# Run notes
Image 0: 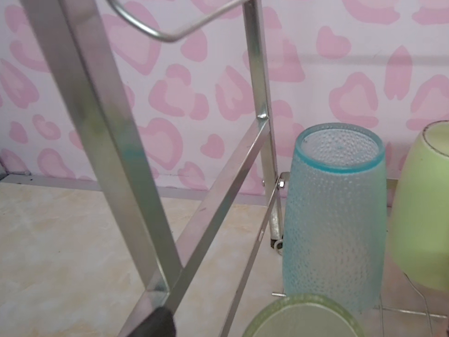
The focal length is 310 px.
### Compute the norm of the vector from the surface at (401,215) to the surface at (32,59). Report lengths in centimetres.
47.0 centimetres.

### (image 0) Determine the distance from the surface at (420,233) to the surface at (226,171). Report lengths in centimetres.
14.3 centimetres.

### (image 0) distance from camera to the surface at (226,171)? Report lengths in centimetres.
21.2 centimetres.

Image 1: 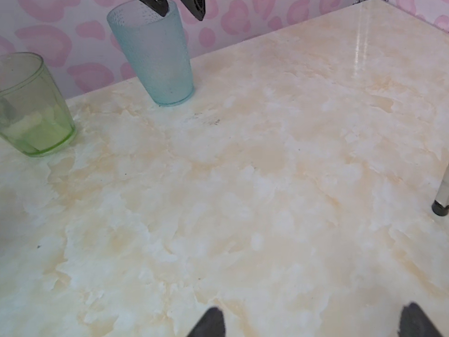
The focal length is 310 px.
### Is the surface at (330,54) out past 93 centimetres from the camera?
No.

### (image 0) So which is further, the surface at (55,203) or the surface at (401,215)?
The surface at (55,203).

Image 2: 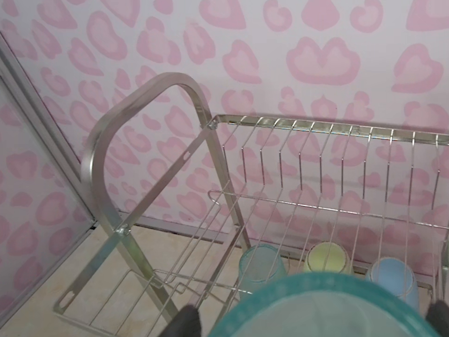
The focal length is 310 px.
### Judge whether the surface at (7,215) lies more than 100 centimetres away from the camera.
No.

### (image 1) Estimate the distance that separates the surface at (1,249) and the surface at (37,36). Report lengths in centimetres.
31.6 centimetres.

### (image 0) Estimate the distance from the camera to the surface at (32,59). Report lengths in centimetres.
46.2 centimetres.

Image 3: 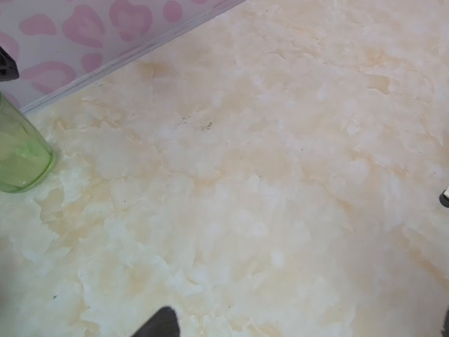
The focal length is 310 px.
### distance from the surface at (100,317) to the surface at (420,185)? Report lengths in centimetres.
32.9 centimetres.

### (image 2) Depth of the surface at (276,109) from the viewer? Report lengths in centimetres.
48.0 centimetres.

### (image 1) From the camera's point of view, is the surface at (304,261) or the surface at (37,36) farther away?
The surface at (37,36).

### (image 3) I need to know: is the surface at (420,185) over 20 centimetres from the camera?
Yes.

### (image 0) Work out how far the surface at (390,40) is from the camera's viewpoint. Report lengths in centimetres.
28.1 centimetres.

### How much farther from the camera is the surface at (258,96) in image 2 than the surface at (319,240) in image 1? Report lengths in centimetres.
19.7 centimetres.

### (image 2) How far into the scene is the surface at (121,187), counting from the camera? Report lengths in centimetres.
82.3 centimetres.

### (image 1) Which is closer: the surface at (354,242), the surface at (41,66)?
The surface at (354,242).

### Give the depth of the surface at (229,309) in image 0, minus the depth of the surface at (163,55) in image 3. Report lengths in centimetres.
-18.7 centimetres.

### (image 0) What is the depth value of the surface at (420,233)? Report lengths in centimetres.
20.0 centimetres.

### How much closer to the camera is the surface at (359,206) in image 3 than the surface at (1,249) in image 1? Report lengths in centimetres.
6.6 centimetres.

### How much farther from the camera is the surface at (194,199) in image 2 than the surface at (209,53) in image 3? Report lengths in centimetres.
25.8 centimetres.

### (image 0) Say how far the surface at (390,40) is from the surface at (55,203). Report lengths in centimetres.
45.9 centimetres.

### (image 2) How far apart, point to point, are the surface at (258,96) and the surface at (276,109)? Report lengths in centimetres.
3.5 centimetres.

